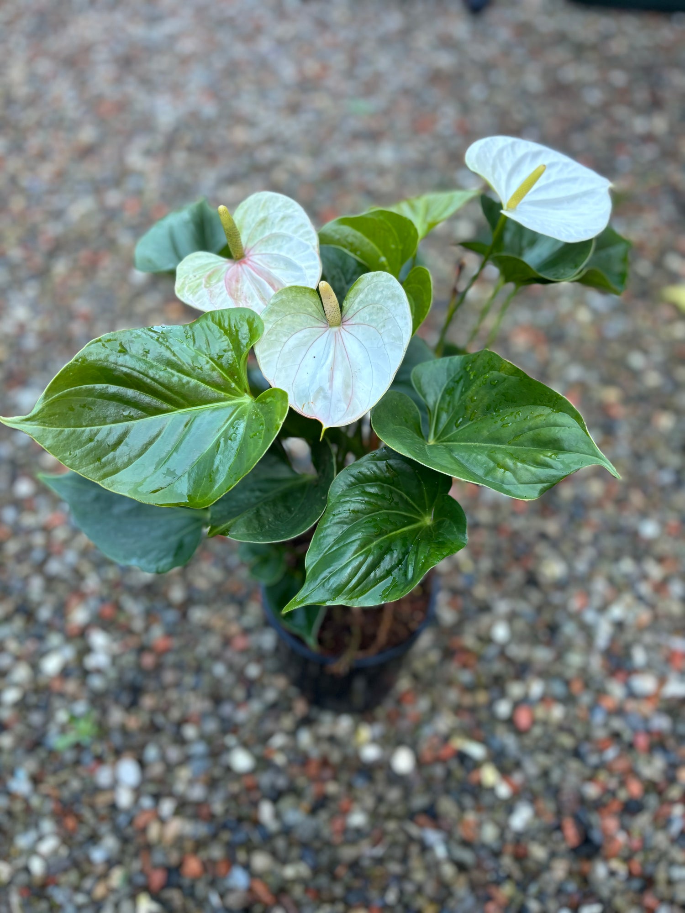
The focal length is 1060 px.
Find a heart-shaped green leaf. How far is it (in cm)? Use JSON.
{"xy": [487, 426], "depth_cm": 65.3}
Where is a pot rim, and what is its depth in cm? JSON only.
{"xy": [364, 659], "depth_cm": 90.7}
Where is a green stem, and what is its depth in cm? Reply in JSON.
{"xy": [472, 280], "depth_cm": 74.2}
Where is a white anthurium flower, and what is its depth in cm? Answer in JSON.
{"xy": [335, 347], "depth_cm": 64.8}
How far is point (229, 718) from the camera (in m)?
1.018
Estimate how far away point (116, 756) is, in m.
0.989
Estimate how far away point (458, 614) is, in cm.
109.9
